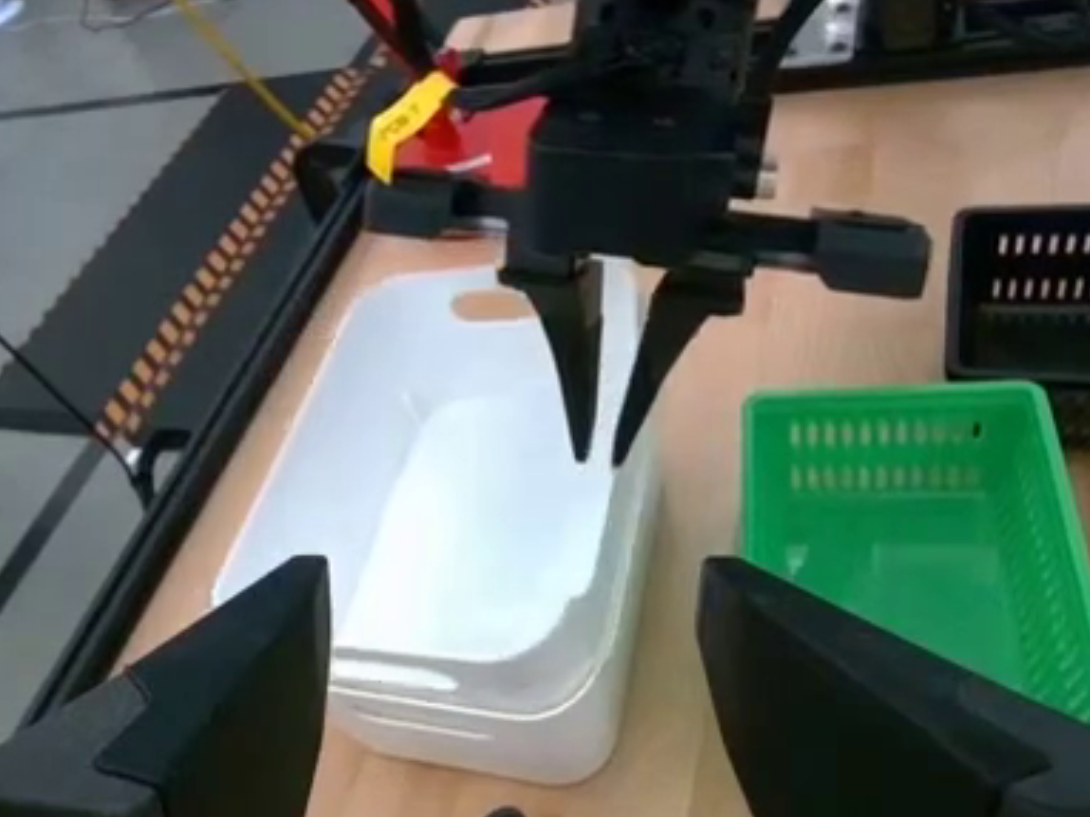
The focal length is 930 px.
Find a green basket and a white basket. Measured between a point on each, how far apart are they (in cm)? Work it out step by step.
Green basket: pixel (912, 513), depth ≈ 41.2 cm
White basket: pixel (473, 530), depth ≈ 48.0 cm
Offset in the image plane ≈ 19.4 cm
Depth offset = 48.0 - 41.2 = 6.8 cm
Distance = √(offset in the image plane² + depth offset²) = √(19.4² + 6.8²) = 20.6 cm
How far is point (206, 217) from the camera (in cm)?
250.4
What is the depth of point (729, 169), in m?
0.26
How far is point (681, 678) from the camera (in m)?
0.40
